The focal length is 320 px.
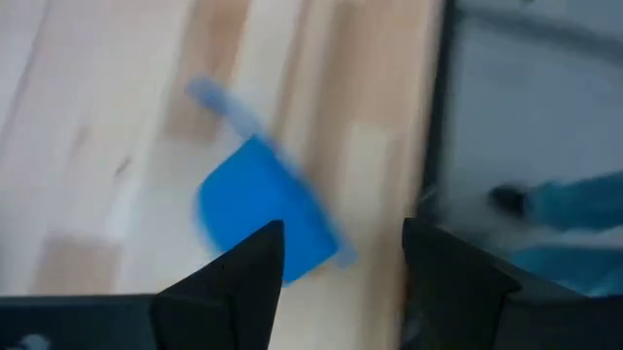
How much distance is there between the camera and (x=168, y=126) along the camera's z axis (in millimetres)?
218

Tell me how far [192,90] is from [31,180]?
0.118 m

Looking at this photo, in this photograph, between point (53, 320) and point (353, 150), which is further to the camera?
point (353, 150)

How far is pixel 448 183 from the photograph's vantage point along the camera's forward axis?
0.767ft

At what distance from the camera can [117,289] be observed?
0.199 m

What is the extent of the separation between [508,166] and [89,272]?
0.306 metres

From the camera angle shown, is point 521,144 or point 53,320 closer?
point 53,320

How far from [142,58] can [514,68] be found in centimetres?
29.1

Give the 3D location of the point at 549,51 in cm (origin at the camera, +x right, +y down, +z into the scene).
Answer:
(20.1, -10.9, 26.7)

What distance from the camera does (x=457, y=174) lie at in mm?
236

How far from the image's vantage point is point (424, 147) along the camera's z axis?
23.7 cm

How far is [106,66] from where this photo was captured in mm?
219

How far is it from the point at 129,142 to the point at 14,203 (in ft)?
0.259

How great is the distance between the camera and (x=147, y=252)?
0.205 metres

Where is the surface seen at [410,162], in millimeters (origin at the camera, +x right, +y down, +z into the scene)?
(71, -12, 234)

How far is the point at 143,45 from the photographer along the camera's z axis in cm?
22.5

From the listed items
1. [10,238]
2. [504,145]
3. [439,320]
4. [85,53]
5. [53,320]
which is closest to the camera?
[53,320]
